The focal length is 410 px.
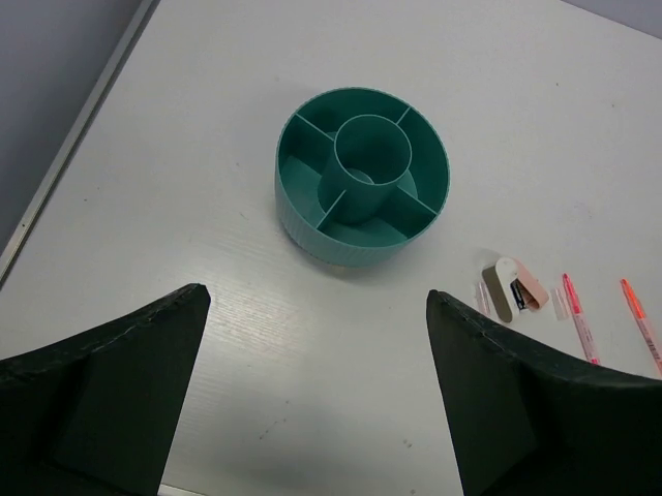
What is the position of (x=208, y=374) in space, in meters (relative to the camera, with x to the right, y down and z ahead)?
(-0.110, 0.110, 0.363)

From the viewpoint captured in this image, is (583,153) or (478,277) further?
(583,153)

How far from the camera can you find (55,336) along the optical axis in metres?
0.352

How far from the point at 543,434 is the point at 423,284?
0.356m

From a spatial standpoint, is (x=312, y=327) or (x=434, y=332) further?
(x=312, y=327)

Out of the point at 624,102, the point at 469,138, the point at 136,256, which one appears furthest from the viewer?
the point at 624,102

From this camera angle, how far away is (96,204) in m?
0.388

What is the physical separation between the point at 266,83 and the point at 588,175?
15.68 inches

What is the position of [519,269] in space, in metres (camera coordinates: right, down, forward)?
(0.194, 0.018, 0.416)

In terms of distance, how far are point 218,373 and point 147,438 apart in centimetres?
27.3

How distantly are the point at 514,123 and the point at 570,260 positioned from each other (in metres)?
0.178

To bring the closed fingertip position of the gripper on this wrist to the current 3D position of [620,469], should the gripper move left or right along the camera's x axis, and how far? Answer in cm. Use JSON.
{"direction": "right", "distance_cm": 4.5}

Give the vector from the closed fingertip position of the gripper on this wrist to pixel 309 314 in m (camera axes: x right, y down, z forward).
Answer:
(-0.014, 0.044, 0.242)

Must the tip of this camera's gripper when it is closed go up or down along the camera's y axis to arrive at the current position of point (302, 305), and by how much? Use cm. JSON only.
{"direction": "down", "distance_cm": 3.5}

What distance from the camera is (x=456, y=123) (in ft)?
1.571

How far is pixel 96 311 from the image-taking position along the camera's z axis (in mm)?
362

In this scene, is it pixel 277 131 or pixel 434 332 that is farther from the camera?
pixel 277 131

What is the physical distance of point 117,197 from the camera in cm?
39.2

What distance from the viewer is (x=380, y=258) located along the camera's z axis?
14.15 inches

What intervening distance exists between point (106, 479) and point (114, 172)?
375mm

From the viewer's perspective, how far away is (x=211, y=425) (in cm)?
35.3

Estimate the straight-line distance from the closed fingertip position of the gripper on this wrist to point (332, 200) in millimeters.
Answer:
215

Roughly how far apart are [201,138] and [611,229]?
478 mm

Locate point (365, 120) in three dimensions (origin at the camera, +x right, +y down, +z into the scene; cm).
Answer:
(2.7, -10.4, 32.1)

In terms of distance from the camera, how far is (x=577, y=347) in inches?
16.79

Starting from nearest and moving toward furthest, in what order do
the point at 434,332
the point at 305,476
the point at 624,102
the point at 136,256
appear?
the point at 434,332, the point at 305,476, the point at 136,256, the point at 624,102

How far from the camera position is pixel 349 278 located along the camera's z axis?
40.7 centimetres
